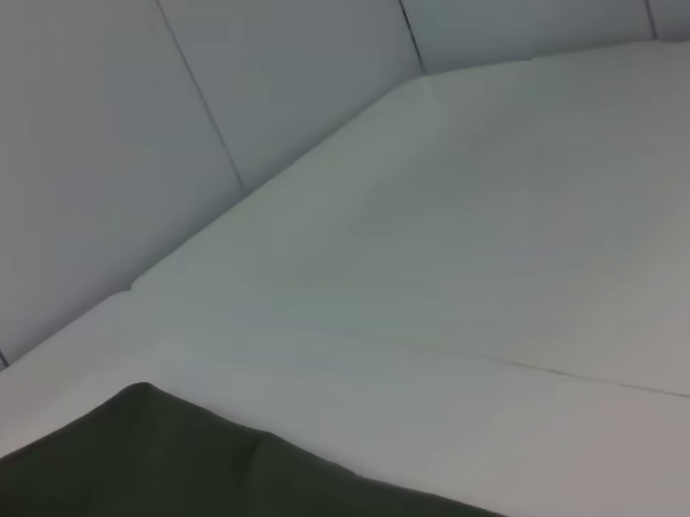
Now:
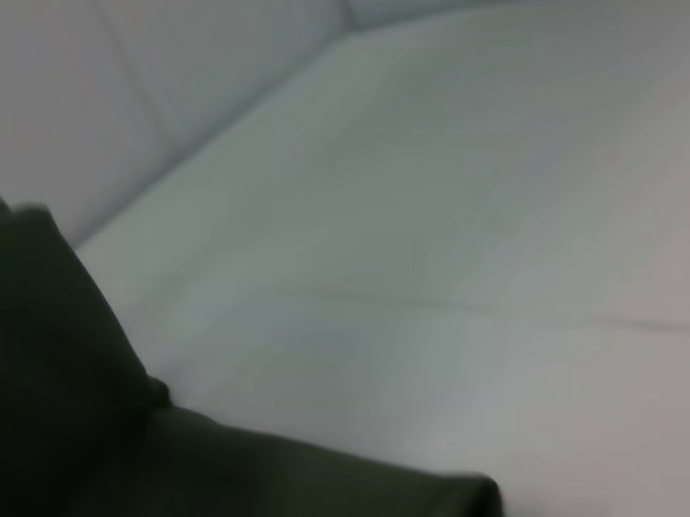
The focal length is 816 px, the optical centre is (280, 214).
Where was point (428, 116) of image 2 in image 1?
[496, 166]
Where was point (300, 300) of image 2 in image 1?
[361, 345]
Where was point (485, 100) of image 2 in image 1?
[556, 153]
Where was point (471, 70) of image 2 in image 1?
[542, 122]
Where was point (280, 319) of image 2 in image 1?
[340, 363]
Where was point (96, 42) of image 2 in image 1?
[170, 75]
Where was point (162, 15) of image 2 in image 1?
[235, 51]
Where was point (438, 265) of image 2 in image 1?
[503, 320]
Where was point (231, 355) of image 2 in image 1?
[289, 396]
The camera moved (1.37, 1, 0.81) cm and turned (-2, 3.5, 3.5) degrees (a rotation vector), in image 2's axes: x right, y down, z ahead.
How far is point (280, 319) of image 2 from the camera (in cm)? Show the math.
In image 1: (340, 363)
Lens distortion: small
Without the rotation = (340, 363) rotated by (2, -3.5, -3.5) degrees = (298, 331)
Disparity in x = 298 - 280 = 18 px
Pixels from centre = 298 - 280 = 18 px
Depth = (focal length * move right - pixels from centre * move ahead) / disparity = (816 * 1.37 - 18 * 0.81) / 18 = (1117.92 - 14.58) / 18 = 1103.34 / 18 = 61.3 cm
